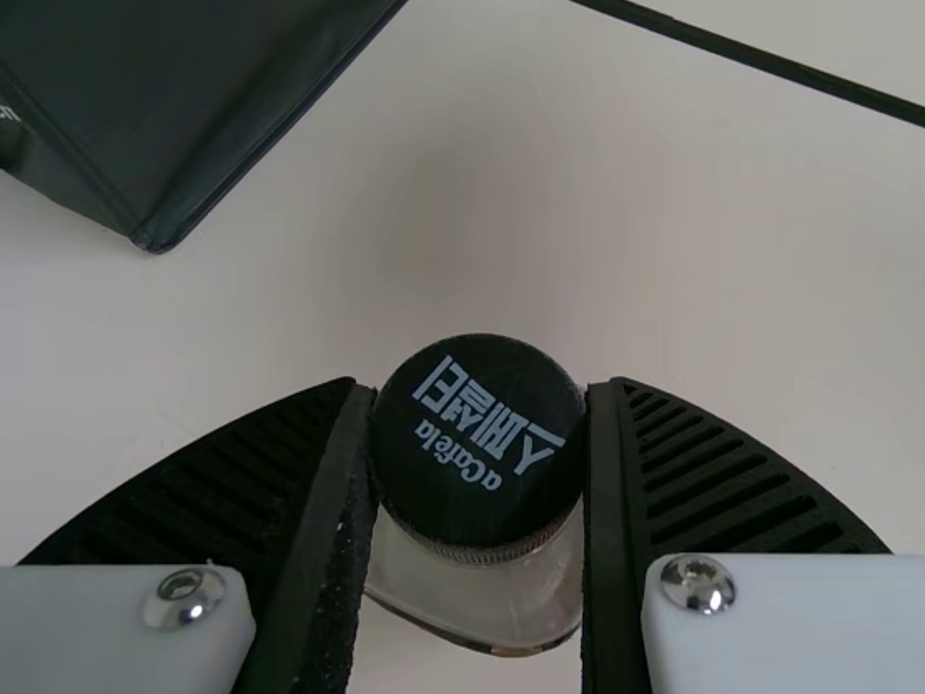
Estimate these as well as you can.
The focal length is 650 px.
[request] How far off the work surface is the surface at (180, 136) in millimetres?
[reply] 40
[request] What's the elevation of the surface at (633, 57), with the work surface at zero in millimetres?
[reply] 0
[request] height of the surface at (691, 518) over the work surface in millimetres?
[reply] 196
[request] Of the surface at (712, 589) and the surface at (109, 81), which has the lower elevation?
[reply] surface at (109, 81)
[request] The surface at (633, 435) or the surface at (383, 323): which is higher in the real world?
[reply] surface at (633, 435)
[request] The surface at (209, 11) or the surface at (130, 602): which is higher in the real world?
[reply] surface at (130, 602)
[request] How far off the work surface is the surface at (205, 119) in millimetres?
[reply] 38
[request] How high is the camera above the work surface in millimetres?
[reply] 284
